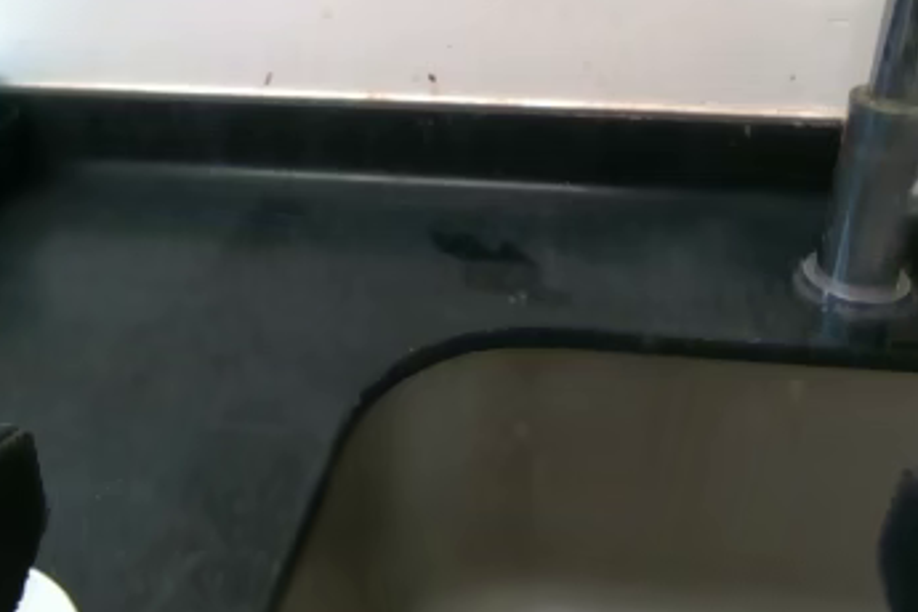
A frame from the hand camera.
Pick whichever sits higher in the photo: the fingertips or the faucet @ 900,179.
The faucet @ 900,179
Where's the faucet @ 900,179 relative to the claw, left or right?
Right
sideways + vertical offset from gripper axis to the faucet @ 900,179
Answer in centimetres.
Right by 18.5 centimetres, then down by 10.0 centimetres
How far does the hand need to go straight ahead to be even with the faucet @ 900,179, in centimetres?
26.8 centimetres
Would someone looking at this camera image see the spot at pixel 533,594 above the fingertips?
No
